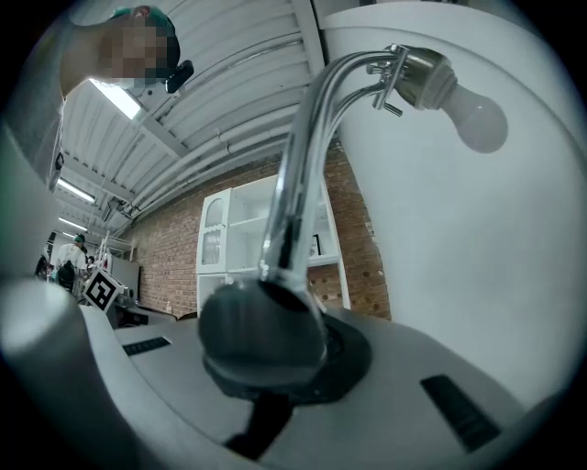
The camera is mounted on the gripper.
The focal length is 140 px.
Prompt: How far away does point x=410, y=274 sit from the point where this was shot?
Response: 20.7 inches

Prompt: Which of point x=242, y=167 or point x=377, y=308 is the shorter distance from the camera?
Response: point x=377, y=308

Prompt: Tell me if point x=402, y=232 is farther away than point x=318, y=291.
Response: no

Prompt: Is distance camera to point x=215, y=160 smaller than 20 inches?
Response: no

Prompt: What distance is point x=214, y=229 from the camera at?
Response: 36.6 inches

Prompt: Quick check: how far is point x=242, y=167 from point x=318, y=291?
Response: 60.9 inches

